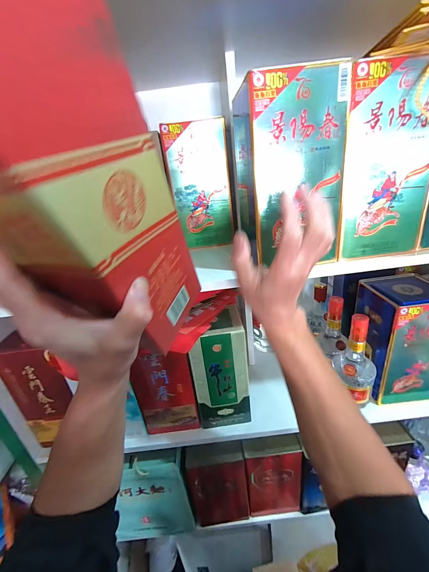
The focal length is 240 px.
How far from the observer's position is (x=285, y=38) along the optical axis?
0.518 m

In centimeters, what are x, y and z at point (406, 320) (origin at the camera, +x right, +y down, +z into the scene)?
(39.5, 7.2, 50.2)

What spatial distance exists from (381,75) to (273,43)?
12.64 inches

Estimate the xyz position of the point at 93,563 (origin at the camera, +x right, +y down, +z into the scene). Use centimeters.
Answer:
(-13.9, 31.9, 28.1)

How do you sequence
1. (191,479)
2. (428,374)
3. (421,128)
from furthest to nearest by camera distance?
(191,479) → (428,374) → (421,128)

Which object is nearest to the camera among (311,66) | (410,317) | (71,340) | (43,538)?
(71,340)

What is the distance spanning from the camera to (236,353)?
1.672 feet

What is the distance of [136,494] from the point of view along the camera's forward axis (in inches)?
25.57

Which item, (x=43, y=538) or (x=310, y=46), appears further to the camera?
(x=310, y=46)

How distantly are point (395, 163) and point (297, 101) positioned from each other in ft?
0.590

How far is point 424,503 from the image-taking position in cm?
75.8

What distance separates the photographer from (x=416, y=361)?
21.45 inches

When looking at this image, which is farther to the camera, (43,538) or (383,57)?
(383,57)

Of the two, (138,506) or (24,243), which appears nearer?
(24,243)

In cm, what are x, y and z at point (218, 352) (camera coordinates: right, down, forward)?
(0.8, 13.7, 50.5)

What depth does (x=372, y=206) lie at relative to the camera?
1.298 ft

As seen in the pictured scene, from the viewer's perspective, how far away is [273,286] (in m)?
0.295

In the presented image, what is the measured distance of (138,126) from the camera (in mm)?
179

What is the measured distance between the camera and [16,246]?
0.630 ft

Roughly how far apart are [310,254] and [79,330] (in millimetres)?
251

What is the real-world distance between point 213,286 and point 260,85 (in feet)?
0.980

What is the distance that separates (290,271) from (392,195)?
255 mm

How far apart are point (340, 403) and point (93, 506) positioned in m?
0.336
